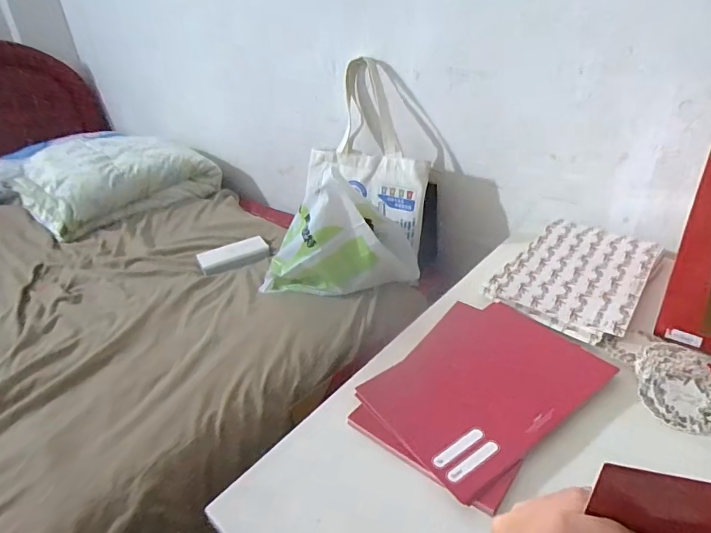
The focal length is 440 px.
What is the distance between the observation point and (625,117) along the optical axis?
731 mm

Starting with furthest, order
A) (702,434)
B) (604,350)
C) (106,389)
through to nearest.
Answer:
1. (106,389)
2. (604,350)
3. (702,434)

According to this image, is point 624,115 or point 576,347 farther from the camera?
point 624,115

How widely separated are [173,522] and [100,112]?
2.06 m

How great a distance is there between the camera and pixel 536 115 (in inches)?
32.29

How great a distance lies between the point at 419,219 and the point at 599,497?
759 mm

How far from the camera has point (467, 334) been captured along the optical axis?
0.60 meters

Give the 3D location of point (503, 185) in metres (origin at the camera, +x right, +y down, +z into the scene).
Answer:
(0.307, -0.168, 0.904)

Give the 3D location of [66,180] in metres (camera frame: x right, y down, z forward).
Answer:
(-0.859, -0.256, 1.295)

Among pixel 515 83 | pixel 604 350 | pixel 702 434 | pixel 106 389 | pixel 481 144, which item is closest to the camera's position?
pixel 702 434

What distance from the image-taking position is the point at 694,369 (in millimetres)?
512

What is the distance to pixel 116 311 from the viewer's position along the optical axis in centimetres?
92.0

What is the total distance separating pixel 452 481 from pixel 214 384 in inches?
17.51

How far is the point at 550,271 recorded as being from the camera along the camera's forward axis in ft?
2.25

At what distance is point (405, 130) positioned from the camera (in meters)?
0.96

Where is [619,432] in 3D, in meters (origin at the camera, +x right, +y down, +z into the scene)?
(0.279, 0.176, 0.463)

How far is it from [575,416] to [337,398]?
26.6 cm

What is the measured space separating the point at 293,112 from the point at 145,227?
71.8cm

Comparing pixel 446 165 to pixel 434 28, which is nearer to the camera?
pixel 434 28

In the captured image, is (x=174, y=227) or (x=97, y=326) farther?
(x=174, y=227)

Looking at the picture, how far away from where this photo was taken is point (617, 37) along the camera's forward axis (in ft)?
2.27

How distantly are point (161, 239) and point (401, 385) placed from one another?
0.93 m

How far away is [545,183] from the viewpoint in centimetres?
85.1
